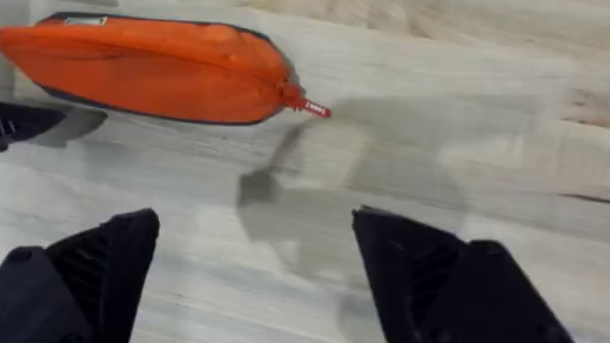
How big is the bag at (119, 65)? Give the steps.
Physical size ≈ 22.2 cm
Endpoints: (7, 57), (289, 79)
Apparent size = √((289 - 7)² + (79 - 57)²) = 283 px
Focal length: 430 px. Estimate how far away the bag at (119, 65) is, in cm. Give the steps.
Depth = focal length · physical size / apparent size = 430 · 22.2 / 283 = 33.7 cm
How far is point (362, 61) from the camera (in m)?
0.368
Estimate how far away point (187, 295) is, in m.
0.418
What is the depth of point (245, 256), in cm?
40.4
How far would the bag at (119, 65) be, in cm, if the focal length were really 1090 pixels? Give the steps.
Depth = focal length · physical size / apparent size = 1090 · 22.2 / 283 = 85.5 cm
